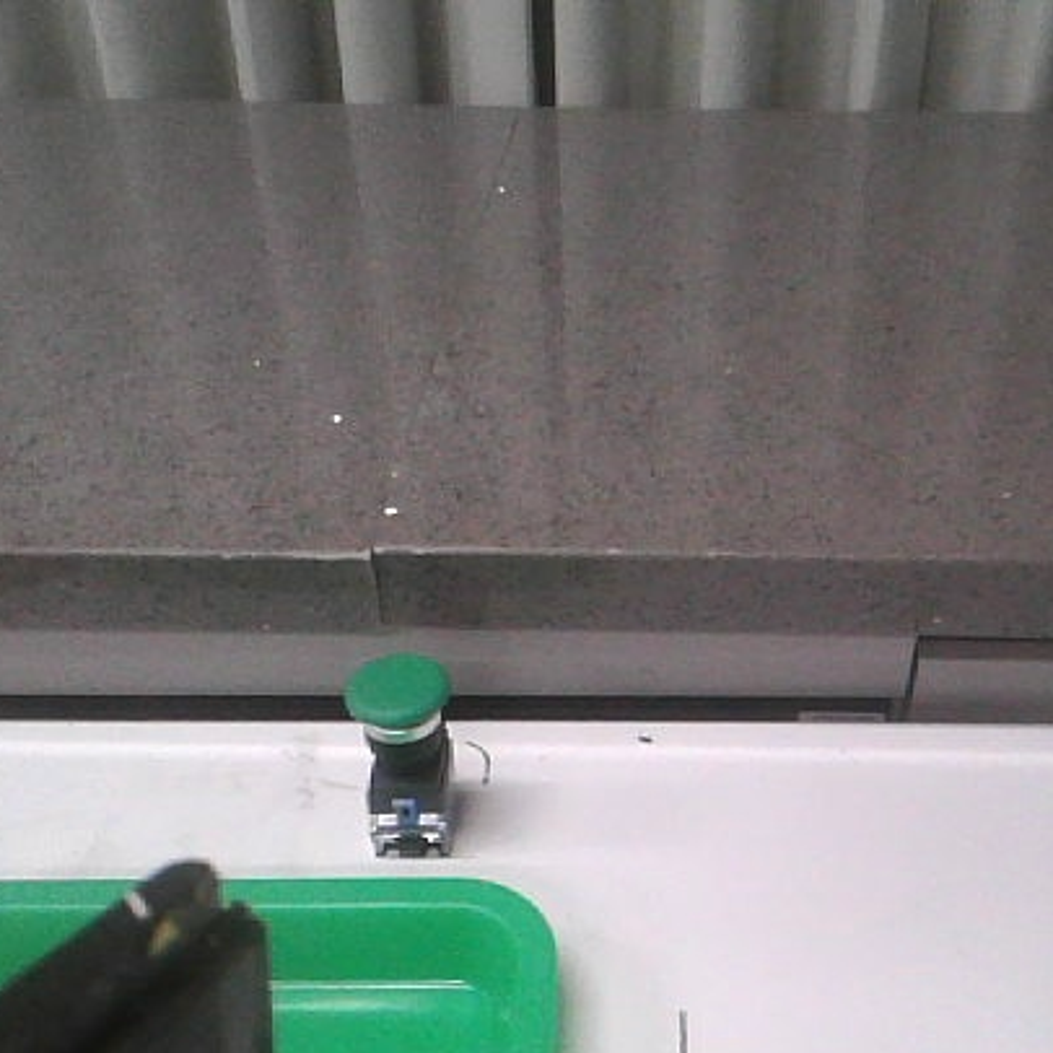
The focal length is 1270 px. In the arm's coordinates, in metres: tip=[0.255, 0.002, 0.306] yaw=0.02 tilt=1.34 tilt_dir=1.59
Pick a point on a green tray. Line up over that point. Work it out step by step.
Green tray: at (439, 1041)
Where the gripper would land: below the picture
Offset right in the picture: about -0.080 m
Offset up in the picture: about 0.199 m
Picture right, in the arm's axes = (cos(yaw), sin(yaw)) = (cos(0.02), sin(0.02)) = (1.000, 0.020)
Picture up, in the arm's axes = (-sin(yaw), cos(yaw)) = (-0.020, 1.000)
Move = offset right * picture right + offset up * picture up = -0.080 * (1.000, 0.020) + 0.199 * (-0.020, 1.000) = (-0.084, 0.197) m
New position = tip + move = (0.255, 0.002) + (-0.084, 0.197) = (0.171, 0.199) m
Distance to move = sqrt((-0.084)^2 + 0.197^2) = 0.214 m
Already lined up (within 0.02 m)? 0.214 >= 0.02, so no
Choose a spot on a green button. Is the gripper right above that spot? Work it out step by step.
Green button: at (400, 756)
Where the gripper would land: below the picture
Offset right in the picture: about -0.099 m
Offset up in the picture: about 0.283 m
Picture right, in the arm's axes = (cos(yaw), sin(yaw)) = (cos(0.02), sin(0.02)) = (1.000, 0.020)
Picture up, in the arm's axes = (-sin(yaw), cos(yaw)) = (-0.020, 1.000)
Move = offset right * picture right + offset up * picture up = -0.099 * (1.000, 0.020) + 0.283 * (-0.020, 1.000) = (-0.105, 0.281) m
New position = tip + move = (0.255, 0.002) + (-0.105, 0.281) = (0.150, 0.283) m
Distance to move = sqrt((-0.105)^2 + 0.281^2) = 0.300 m
Lined up (within 0.02 m)? 0.300 >= 0.02, so no
